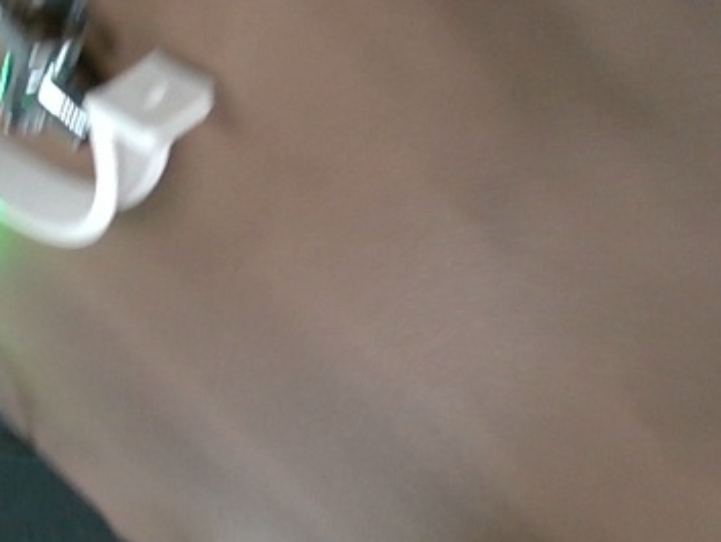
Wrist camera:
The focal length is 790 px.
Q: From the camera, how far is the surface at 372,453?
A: 12 in
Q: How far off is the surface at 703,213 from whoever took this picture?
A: 6 in
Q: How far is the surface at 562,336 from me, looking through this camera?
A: 8 in
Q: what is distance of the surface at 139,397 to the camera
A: 17 in
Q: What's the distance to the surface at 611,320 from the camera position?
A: 7 in
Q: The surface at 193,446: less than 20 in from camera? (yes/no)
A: yes
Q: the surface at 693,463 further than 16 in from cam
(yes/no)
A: no
